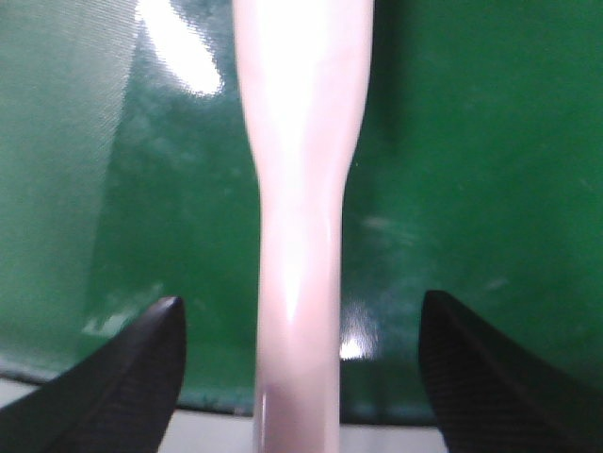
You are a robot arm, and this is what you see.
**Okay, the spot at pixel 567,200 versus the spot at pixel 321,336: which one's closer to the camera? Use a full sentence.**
Checking the spot at pixel 567,200 against the spot at pixel 321,336, the one with less depth is the spot at pixel 321,336.

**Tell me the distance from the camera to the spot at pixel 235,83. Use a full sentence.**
From the lens, the spot at pixel 235,83 is about 7.4 in away.

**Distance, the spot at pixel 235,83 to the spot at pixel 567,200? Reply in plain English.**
Straight-line distance, the spot at pixel 235,83 to the spot at pixel 567,200: 5.8 in.

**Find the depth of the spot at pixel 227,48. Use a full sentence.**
In this image, the depth of the spot at pixel 227,48 is roughly 7.3 in.

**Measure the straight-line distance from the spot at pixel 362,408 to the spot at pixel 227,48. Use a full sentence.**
The 3D distance between the spot at pixel 362,408 and the spot at pixel 227,48 comes to 6.6 in.

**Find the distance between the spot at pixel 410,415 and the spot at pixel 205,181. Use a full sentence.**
The spot at pixel 410,415 and the spot at pixel 205,181 sit about 5.3 in from each other.

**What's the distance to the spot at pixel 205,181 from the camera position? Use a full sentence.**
The estimated depth of the spot at pixel 205,181 from the camera is 7.8 in.

